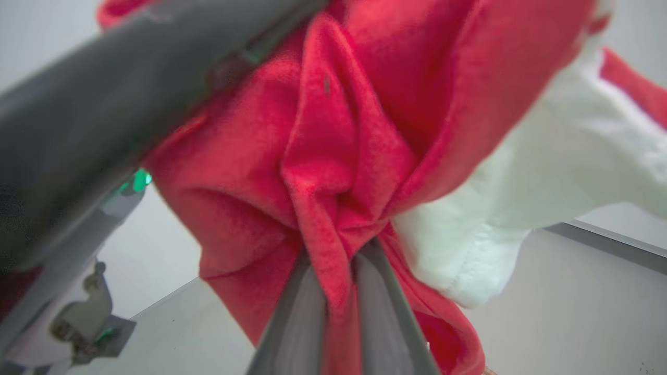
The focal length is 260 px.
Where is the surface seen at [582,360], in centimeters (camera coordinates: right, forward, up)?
(46.4, 44.7, -32.3)

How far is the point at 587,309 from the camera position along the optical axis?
0.517 m

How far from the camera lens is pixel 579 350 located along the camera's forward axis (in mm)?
460

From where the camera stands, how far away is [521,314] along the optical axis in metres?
0.537

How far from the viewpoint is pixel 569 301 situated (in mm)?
537

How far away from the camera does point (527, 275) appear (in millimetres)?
608

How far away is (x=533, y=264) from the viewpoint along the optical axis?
2.060 feet

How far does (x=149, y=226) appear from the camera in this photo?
0.545m

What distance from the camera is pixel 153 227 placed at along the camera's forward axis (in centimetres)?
55.1

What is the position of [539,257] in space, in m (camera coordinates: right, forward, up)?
(0.529, 0.641, -0.179)

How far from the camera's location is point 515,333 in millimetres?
510

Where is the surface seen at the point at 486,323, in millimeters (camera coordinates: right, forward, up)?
(328, 536, -292)
